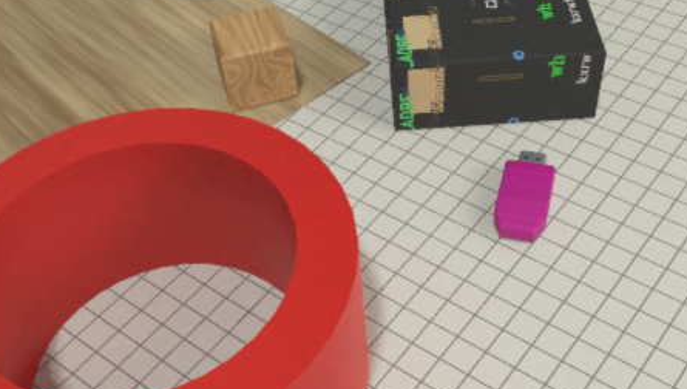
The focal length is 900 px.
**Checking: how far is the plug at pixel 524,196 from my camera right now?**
10.4 inches

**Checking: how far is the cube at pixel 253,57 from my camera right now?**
11.6 inches

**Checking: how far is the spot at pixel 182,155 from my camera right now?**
9.1 inches

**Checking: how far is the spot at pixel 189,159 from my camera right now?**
9.1 inches

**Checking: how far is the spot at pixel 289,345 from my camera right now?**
7.2 inches

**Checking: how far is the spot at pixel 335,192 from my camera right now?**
8.3 inches

